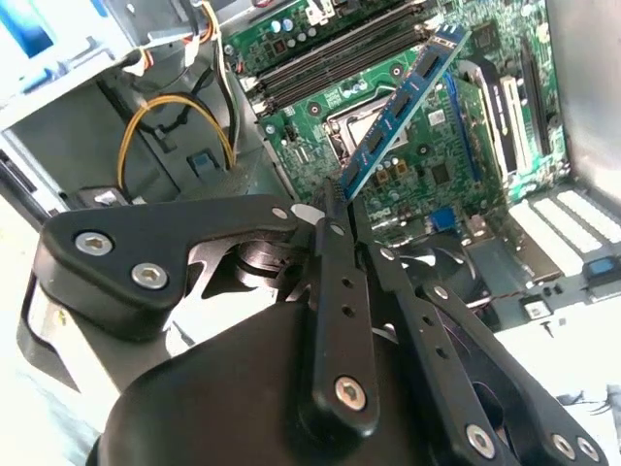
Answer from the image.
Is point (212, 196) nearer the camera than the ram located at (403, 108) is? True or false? False
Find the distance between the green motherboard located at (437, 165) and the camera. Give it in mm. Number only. 358
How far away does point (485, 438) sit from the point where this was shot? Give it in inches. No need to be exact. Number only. 3
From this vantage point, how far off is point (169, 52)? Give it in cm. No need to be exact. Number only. 32
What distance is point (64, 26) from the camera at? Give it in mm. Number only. 165
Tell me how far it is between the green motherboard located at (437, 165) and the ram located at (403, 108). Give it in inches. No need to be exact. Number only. 9
